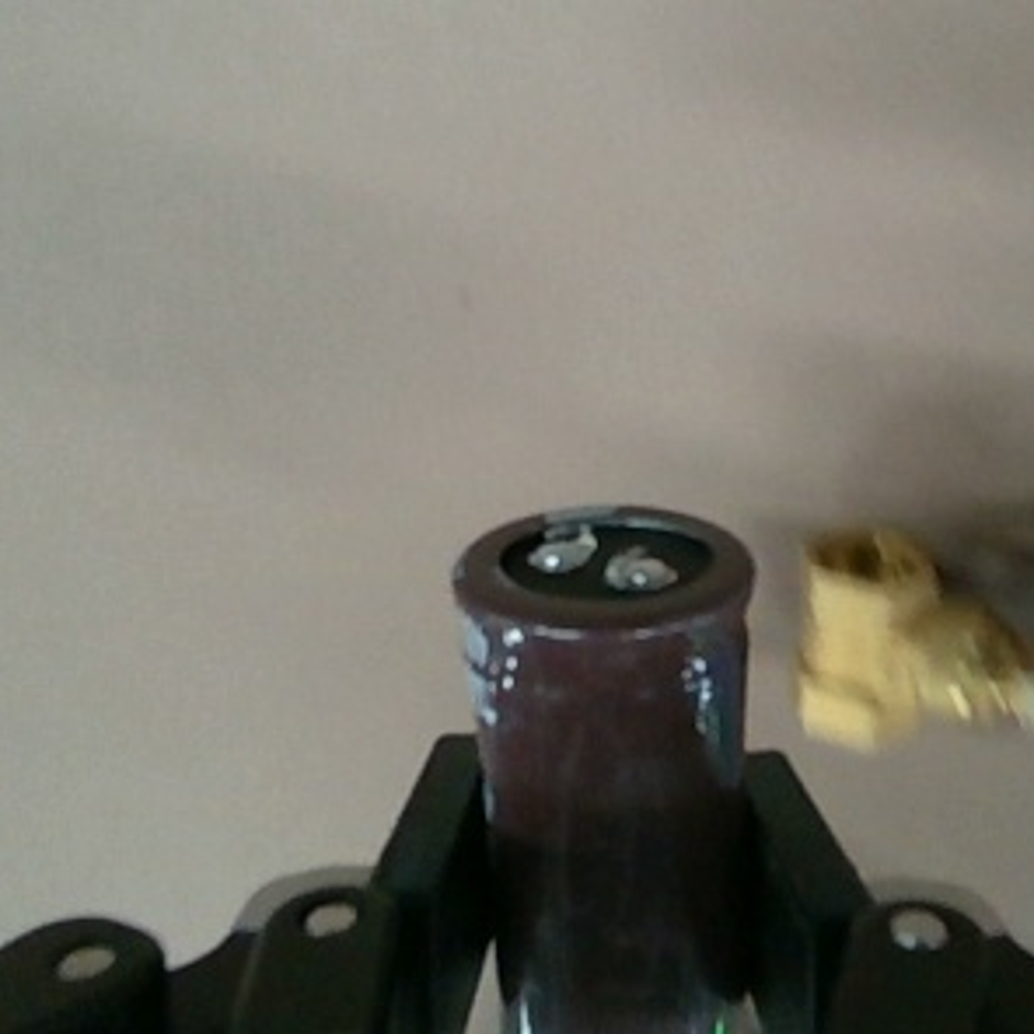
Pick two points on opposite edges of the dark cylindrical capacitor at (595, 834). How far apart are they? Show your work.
Real span: about 2.5 cm
Edges: (490, 834), (742, 834)
Apparent span = 742 - 490 = 252 px
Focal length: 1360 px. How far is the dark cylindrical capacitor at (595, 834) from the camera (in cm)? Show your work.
Distance = focal length * real span / apparent span = 1360 * 2.5 / 252 = 13.5 cm
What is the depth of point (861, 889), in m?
0.13
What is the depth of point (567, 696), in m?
0.12
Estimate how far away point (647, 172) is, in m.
0.25
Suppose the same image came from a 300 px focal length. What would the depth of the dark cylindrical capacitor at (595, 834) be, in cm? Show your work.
Distance = focal length * real span / apparent span = 300 * 2.5 / 252 = 3.0 cm
